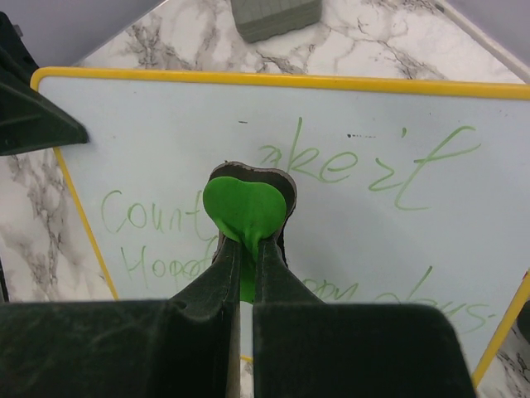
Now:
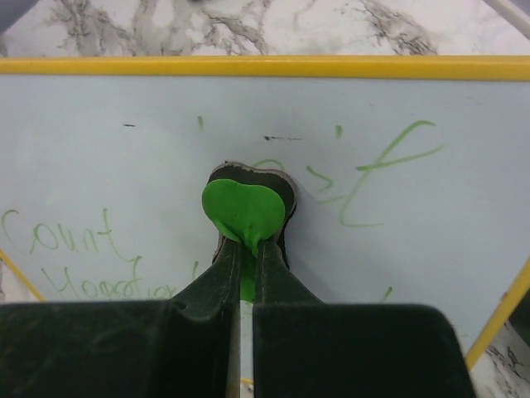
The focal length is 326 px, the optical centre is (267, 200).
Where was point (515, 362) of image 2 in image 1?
[524, 368]
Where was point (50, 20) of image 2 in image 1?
[124, 51]
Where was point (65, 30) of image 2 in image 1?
[137, 59]
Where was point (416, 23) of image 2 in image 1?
[439, 72]
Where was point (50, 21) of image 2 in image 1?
[125, 52]
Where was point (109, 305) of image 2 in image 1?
on the gripper
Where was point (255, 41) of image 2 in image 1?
hidden
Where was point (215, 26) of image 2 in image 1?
[266, 64]
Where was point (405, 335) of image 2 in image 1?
on the gripper
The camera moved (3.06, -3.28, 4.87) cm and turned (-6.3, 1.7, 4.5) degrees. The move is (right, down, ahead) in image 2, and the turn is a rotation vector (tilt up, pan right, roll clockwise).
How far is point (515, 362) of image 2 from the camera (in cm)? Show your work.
In image 1: (524, 368)
Lens distortion: small
Corrected for the turn = (524, 368) rotated by (6.3, -1.7, -4.5) degrees = (508, 303)
Parallax in y = 303 - 362 = -59 px
Pixels from centre = 303 - 200 = 103 px
Depth = (focal length * move down - pixels from centre * move ahead) / parallax = (326 * (-3.28) - 103 * 4.87) / (-59) = (-1069.28 - 501.61) / (-59) = -1570.89 / (-59) = 26.6 cm
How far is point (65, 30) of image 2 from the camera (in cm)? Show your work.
In image 1: (137, 59)
Lens distortion: small
Corrected for the turn = (137, 59) rotated by (6.3, -1.7, -4.5) degrees = (105, 24)
Parallax in x = 105 - 65 = 40 px
Pixels from centre = 105 - 267 = -162 px
Depth = (focal length * move right - pixels from centre * move ahead) / parallax = (326 * 3.06 - (-162) * 4.87) / 40 = (997.56 - (-788.94)) / 40 = 1786.5 / 40 = 44.7 cm
